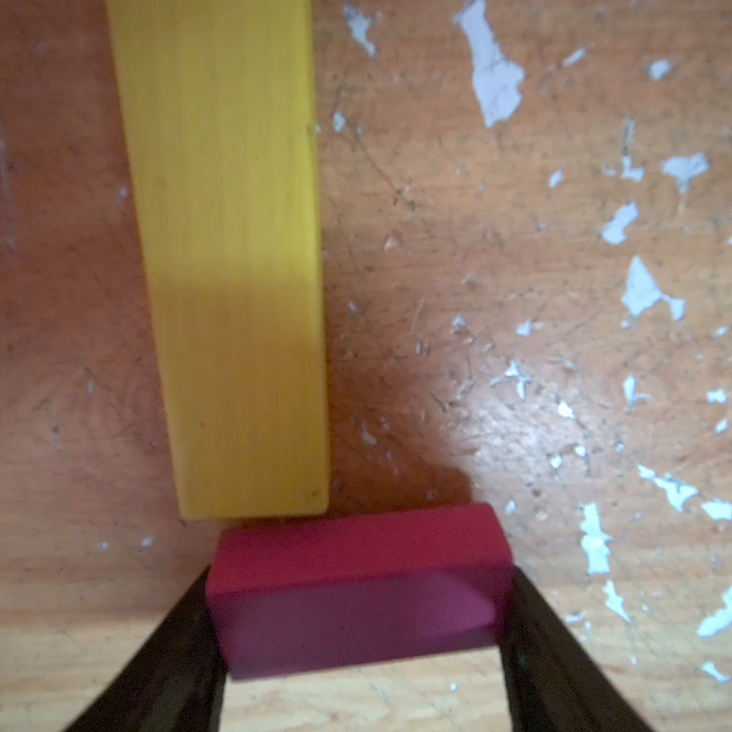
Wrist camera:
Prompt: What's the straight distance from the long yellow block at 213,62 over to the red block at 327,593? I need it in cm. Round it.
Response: Looks like 9 cm.

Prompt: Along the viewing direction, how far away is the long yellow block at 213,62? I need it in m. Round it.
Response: Estimated at 0.06 m.

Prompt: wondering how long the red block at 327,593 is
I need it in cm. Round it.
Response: Probably 6 cm.

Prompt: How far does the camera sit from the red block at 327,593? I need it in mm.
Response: Estimated at 79 mm.

